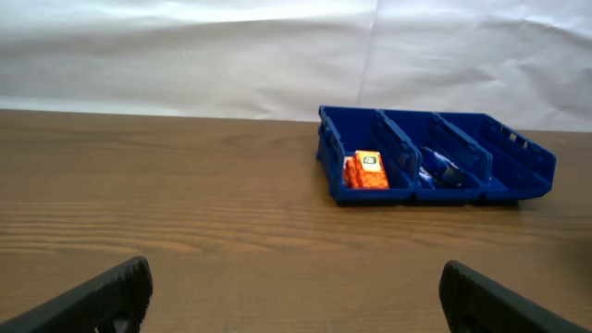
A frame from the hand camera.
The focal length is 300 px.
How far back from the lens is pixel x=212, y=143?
I'd say 20.0in.
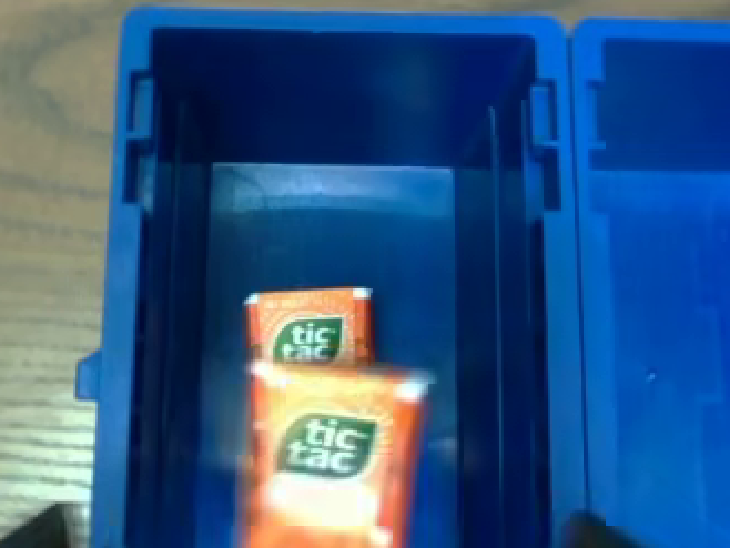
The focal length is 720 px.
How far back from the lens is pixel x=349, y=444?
I'd say 7.0in.
